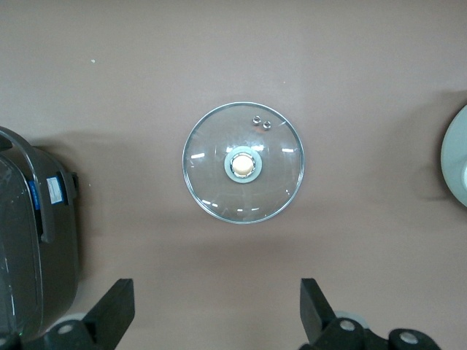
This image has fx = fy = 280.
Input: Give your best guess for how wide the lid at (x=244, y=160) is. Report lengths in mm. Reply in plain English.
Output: The lid at (x=244, y=160) is roughly 238 mm across.
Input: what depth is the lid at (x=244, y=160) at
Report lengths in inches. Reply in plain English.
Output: Along the camera's viewing axis, the lid at (x=244, y=160) is 20.2 in out.
